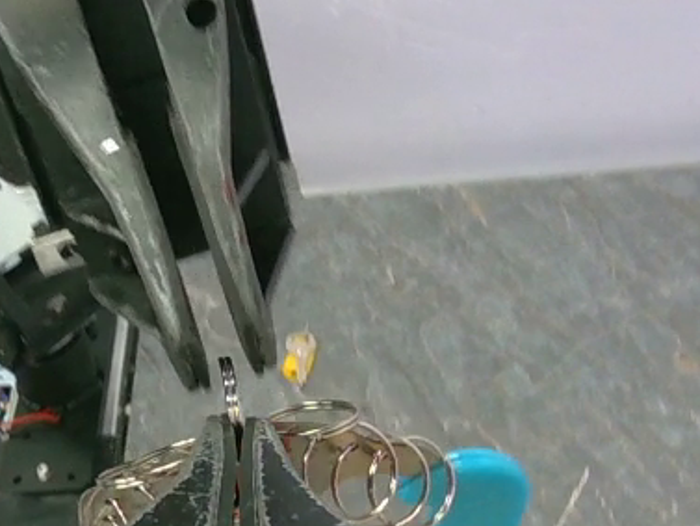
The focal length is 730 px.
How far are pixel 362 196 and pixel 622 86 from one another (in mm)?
300

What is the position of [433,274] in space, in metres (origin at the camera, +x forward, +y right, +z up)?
(0.672, 0.073, -0.011)

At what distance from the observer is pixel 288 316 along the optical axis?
0.629 meters

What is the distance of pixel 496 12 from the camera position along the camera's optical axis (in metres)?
0.749

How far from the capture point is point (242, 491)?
0.103 m

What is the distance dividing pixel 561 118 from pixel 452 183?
0.504 feet

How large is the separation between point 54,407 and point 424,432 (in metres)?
0.280

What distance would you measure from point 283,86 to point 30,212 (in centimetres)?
37.1

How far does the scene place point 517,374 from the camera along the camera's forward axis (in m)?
0.584

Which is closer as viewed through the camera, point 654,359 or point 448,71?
point 654,359

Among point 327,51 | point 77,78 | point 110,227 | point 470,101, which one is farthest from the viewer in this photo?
point 470,101

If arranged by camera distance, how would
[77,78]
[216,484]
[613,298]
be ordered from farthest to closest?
1. [613,298]
2. [77,78]
3. [216,484]

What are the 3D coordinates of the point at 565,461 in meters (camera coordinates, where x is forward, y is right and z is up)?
(0.523, 0.151, -0.141)

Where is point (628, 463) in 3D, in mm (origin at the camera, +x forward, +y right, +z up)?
(523, 193, -141)

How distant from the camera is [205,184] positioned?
5.72 inches

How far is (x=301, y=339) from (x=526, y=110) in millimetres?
386

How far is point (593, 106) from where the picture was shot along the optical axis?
833 mm

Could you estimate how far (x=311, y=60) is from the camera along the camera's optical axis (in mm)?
753

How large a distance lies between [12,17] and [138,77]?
3.6cm

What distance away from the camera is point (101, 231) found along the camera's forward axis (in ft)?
0.602

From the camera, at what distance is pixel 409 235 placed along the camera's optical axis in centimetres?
71.4

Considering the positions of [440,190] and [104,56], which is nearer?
[104,56]
